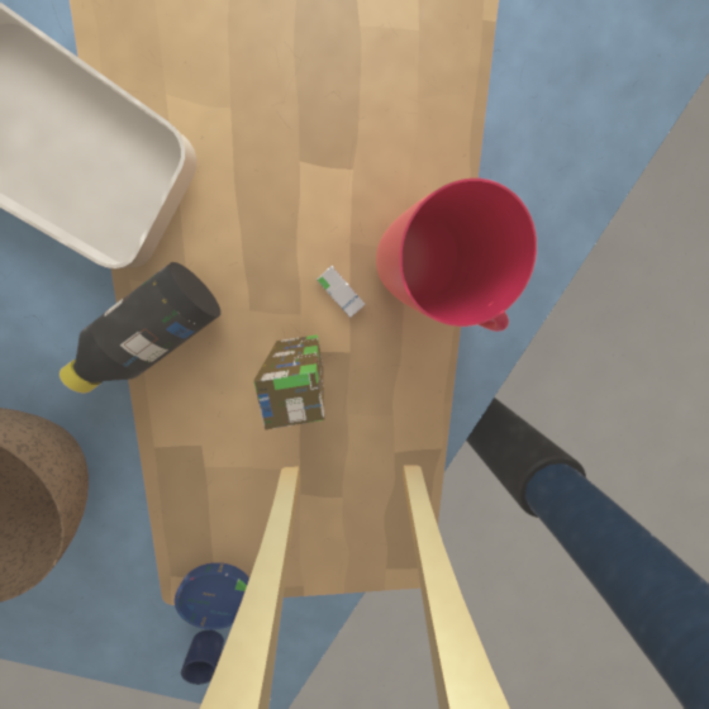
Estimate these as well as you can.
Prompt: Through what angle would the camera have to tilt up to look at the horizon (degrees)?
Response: 74 deg

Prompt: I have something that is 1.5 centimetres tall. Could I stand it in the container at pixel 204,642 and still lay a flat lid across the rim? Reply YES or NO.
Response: YES

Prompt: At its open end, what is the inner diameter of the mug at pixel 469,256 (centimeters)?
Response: 9.0 centimetres

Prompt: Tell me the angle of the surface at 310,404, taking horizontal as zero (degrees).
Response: 0 deg

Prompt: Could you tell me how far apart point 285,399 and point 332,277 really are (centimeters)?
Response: 14.5 centimetres

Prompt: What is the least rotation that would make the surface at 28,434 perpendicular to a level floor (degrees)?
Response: 13 deg

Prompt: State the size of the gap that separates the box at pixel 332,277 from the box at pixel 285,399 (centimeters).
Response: 3.7 centimetres

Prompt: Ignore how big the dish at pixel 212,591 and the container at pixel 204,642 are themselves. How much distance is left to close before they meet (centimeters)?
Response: 2.4 centimetres

